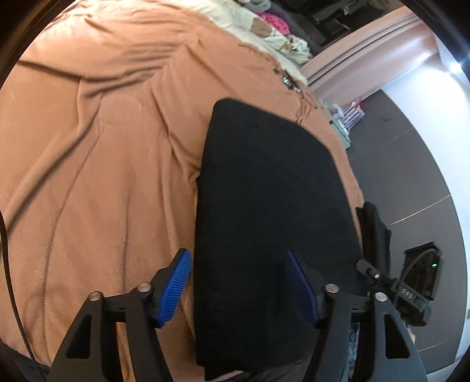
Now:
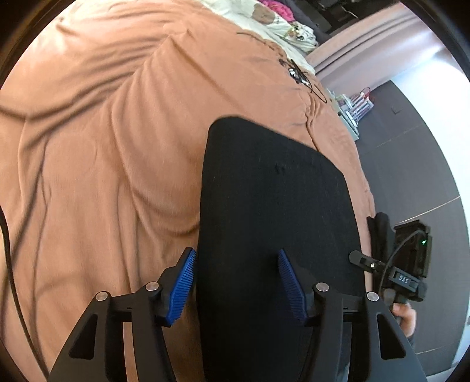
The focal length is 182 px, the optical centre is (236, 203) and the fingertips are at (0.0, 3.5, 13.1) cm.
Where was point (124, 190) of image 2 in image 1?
[164, 133]
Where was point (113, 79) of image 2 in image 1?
[149, 68]
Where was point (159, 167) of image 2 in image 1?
[186, 127]
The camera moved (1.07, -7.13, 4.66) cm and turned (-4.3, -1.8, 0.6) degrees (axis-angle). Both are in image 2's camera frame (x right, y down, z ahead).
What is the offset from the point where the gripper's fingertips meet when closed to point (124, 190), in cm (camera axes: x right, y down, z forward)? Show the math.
In image 1: (164, 133)
Lens distortion: too large to triangulate
Estimated depth: about 11.1 cm
Right of the camera: about -7.9 cm
Down from the camera: about -1.0 cm
Offset = (right, down, depth) - fingertips = (-7.9, -1.0, 11.1) - (0.0, 3.5, 13.1) = (-7.9, -4.5, -2.0) cm
Between the fingers? no
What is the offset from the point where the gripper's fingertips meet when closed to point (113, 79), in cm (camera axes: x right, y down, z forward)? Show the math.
In image 1: (149, 68)
Lens distortion: too large to triangulate
Estimated depth: about 12.4 cm
Right of the camera: about -12.9 cm
Down from the camera: about -13.1 cm
Offset = (right, down, depth) - fingertips = (-12.9, -13.1, 12.4) - (0.0, 3.5, 13.1) = (-12.9, -16.6, -0.7) cm
Between the fingers? no
